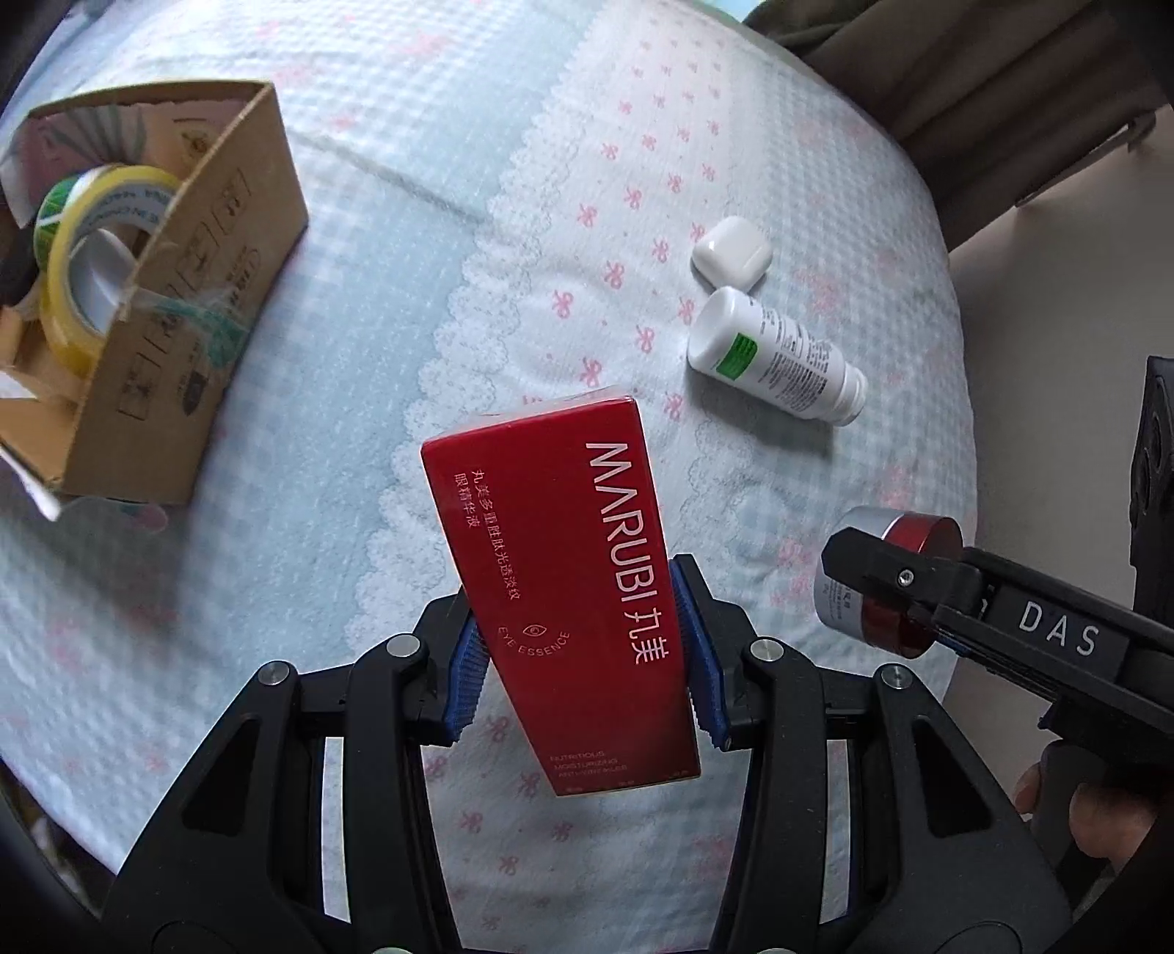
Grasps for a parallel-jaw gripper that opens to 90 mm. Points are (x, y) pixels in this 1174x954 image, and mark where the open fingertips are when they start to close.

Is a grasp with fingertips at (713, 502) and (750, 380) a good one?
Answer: No

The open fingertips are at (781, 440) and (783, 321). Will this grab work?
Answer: Yes

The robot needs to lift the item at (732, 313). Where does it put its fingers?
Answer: [[742, 434], [768, 300]]

